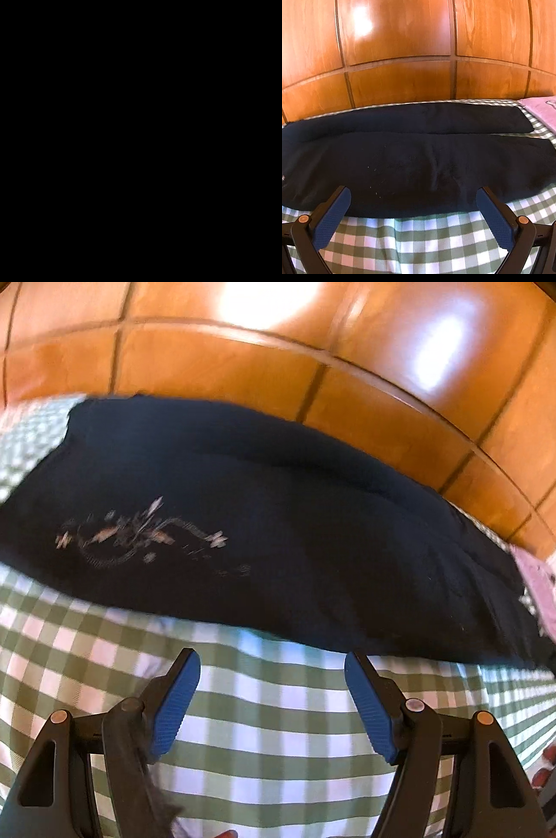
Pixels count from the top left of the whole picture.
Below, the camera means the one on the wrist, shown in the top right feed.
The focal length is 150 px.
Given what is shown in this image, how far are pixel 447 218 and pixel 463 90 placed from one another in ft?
1.619

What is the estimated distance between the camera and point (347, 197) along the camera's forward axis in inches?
3.76

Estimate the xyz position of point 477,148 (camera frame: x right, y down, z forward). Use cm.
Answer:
(11.3, 2.2, 27.0)

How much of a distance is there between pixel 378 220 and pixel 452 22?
1.912ft

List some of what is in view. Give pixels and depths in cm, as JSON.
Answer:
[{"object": "dark pants", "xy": [405, 165], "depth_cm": 24.8}]

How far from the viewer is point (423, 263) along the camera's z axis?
0.125 metres

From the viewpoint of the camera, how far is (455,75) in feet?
1.690

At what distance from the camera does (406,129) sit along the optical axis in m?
0.326

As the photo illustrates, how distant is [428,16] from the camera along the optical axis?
383 mm

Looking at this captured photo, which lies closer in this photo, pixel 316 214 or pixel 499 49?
pixel 316 214

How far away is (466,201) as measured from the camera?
183 mm

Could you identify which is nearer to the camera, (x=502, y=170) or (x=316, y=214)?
(x=316, y=214)

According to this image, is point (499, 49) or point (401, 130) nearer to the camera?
point (401, 130)

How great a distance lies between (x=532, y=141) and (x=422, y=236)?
0.315m

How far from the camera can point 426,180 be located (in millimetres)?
218

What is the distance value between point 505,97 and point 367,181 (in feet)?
2.098

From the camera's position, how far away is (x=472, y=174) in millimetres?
221

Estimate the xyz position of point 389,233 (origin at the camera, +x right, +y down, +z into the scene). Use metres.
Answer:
(-0.035, 0.117, 0.152)
